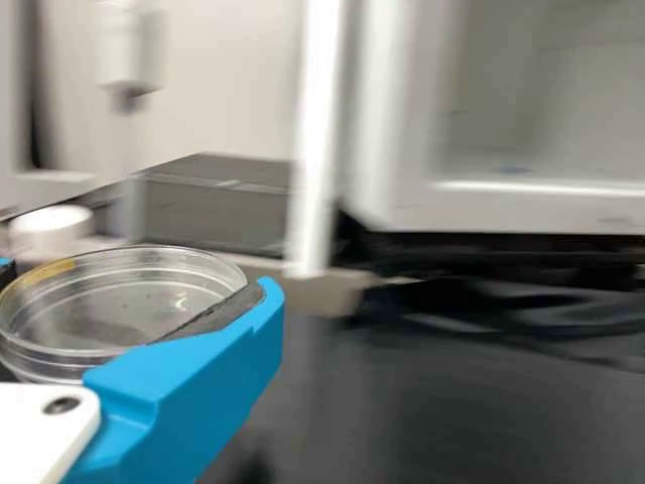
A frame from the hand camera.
Q: Which one is more distant from the lens: the spot at (212, 172) or the spot at (381, 294)? Return JSON.
A: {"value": "spot at (212, 172)"}
Q: how much deeper in the frame is the spot at (250, 233) than the spot at (538, 239)
I need it in m. Round it. Return JSON.
A: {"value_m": 0.12}
Q: Nearer to camera: the spot at (344, 268), or the spot at (189, 207)? Return JSON.
A: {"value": "spot at (344, 268)"}
